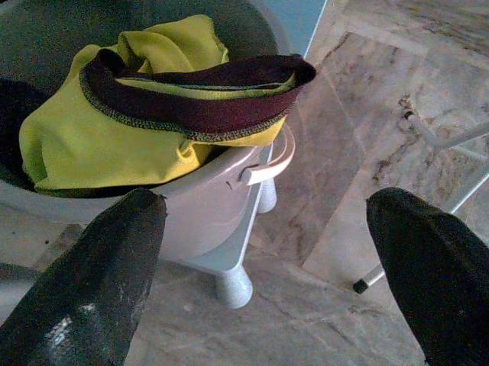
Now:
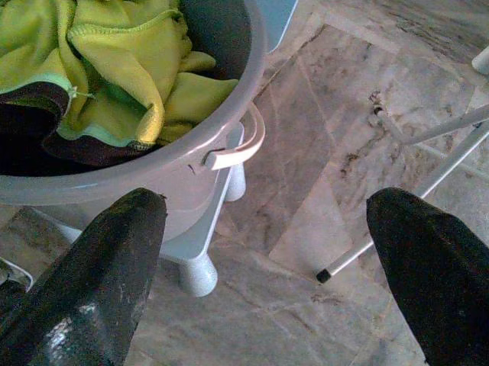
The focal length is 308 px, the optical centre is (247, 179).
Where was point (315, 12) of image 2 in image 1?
[337, 22]
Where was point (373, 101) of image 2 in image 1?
[403, 105]
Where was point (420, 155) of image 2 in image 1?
[457, 159]
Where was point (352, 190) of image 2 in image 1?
hidden
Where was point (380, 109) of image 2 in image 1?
[411, 113]
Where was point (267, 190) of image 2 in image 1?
[298, 200]
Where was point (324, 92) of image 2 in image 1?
[351, 100]
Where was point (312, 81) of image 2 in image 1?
[338, 89]
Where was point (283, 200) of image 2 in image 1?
[314, 210]
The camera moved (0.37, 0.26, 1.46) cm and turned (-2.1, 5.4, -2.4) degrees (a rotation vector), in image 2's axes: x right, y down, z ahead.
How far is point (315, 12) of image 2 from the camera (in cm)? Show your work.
Match in image 1: (337, 22)
Lens distortion: small
Without the rotation = (337, 22) rotated by (2.1, -5.4, 2.4) degrees = (314, 15)
Parallax in y = 15 - 12 = 3 px, too small to triangulate
Estimated depth ≈ 125.0 cm
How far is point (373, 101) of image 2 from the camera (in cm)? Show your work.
Match in image 1: (403, 105)
Lens distortion: small
Without the rotation = (403, 105) rotated by (2.1, -5.4, 2.4) degrees = (372, 102)
Parallax in x = 372 - 373 = -1 px, too small to triangulate
Estimated depth ≈ 107.0 cm
